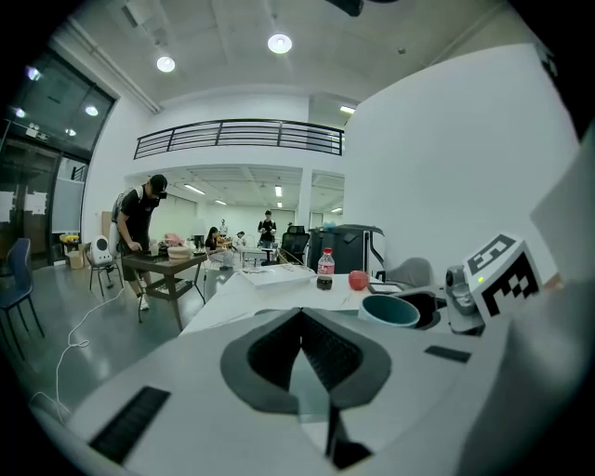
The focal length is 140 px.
* **greater camera distance (the spot at (236, 157), the spot at (373, 204)):** the spot at (236, 157)
* **the spot at (191, 283) ↔ the spot at (173, 173) distance:** 3.75 meters
* **spatial distance the spot at (310, 119) to the spot at (204, 129):** 3.06 meters
